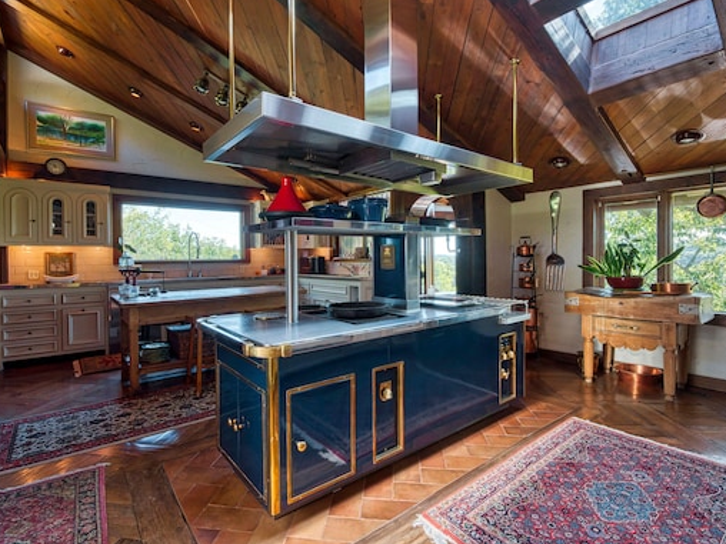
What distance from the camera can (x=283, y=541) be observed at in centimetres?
167

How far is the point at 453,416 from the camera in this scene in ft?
8.42

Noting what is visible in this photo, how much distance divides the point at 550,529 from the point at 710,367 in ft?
10.5

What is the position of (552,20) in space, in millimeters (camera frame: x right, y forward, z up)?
(1173, 2370, 1570)

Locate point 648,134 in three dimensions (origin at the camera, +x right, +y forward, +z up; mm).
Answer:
(2486, 3394, 1206)

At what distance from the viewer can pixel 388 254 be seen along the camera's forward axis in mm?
2715

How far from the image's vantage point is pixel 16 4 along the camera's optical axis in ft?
12.3

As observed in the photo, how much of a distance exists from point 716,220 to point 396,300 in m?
3.38

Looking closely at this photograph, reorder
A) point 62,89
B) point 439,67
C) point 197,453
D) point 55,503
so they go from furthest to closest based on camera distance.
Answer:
1. point 62,89
2. point 439,67
3. point 197,453
4. point 55,503

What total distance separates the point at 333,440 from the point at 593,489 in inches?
55.6

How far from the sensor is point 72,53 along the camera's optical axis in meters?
4.41

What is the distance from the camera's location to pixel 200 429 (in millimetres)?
2738

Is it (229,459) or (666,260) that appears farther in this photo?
(666,260)

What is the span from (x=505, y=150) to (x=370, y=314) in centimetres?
257

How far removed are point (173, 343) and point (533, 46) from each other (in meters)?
4.17

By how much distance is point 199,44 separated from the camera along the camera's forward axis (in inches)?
139

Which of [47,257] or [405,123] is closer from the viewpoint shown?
[405,123]

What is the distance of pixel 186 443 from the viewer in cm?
253

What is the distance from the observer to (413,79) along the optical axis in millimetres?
2398

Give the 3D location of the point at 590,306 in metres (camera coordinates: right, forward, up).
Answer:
(2.18, 3.74, -0.32)

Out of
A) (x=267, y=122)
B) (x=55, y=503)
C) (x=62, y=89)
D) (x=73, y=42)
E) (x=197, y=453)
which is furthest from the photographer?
(x=62, y=89)

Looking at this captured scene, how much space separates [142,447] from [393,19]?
3191 mm
